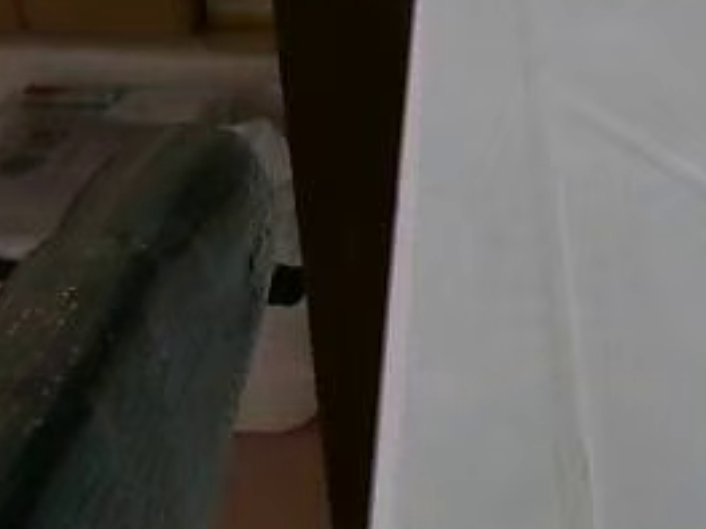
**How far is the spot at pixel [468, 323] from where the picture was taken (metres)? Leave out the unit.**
0.201

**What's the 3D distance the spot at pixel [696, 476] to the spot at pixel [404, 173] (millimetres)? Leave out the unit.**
95

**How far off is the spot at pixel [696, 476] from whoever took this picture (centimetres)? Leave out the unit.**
17.2

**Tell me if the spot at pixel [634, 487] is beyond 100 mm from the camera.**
yes

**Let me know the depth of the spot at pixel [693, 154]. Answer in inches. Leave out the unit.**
9.3

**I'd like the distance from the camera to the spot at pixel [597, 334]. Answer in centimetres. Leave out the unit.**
19.6

